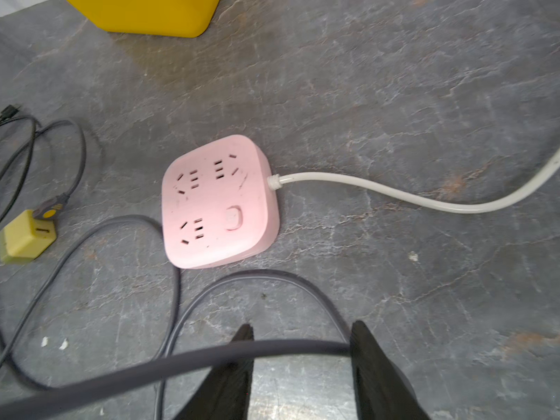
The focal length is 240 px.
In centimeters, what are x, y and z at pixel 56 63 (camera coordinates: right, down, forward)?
(-35.2, -21.6, 39.8)

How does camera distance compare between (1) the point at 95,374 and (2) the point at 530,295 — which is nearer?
(2) the point at 530,295

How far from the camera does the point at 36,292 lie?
294mm

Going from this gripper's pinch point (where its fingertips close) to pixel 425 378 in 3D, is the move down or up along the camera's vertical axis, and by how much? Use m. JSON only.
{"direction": "down", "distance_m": 0.054}

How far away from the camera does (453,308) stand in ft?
0.49

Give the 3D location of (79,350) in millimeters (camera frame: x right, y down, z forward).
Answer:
(-197, 130, 254)

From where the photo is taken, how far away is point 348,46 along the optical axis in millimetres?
221

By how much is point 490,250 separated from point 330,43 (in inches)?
8.55

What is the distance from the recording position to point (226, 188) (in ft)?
0.64

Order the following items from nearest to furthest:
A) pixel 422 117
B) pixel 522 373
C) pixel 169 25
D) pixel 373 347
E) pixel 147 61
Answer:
pixel 373 347 < pixel 522 373 < pixel 422 117 < pixel 169 25 < pixel 147 61

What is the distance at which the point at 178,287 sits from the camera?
228mm

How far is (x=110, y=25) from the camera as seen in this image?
0.34 meters

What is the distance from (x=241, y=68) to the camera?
26.1 centimetres

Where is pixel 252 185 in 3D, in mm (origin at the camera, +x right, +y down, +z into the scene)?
(-21, -18, 188)

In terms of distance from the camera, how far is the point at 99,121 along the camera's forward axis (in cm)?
32.7

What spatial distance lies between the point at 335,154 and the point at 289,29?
0.489 feet

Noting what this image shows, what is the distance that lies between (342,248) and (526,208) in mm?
126

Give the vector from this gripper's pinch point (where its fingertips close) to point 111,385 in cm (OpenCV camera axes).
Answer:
(-5.2, -0.6, -3.0)

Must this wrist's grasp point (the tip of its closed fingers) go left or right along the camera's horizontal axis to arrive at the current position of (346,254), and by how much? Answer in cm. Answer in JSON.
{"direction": "right", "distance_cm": 4.4}

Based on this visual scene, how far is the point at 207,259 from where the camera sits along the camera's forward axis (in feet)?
0.62

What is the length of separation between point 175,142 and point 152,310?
163 mm

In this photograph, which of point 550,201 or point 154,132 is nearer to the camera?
point 550,201

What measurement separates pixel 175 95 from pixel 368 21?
0.22 m

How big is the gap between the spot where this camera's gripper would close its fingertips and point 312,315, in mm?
91

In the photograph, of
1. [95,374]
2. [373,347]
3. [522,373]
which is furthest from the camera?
[95,374]

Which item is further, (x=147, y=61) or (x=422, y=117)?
(x=147, y=61)

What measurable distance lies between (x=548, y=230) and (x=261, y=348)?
190 millimetres
